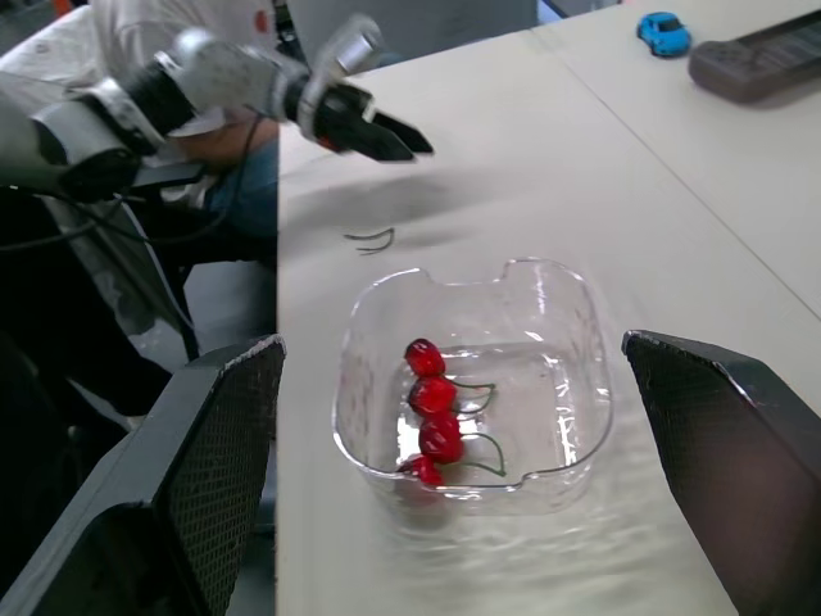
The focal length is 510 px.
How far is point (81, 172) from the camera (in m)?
0.403
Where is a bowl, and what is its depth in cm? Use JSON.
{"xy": [520, 333], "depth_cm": 37.3}
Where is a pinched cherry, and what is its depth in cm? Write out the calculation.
Position in the image: (431, 397)
Opposite edges: (408, 397), (456, 397)
Size in the image = 456 - 408 = 48 px
True size ≈ 3.2 cm
Distance = focal length · true size / size in the image = 510 · 3.2 / 48 = 34.0 cm
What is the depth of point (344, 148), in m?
0.469
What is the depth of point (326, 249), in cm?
49.5
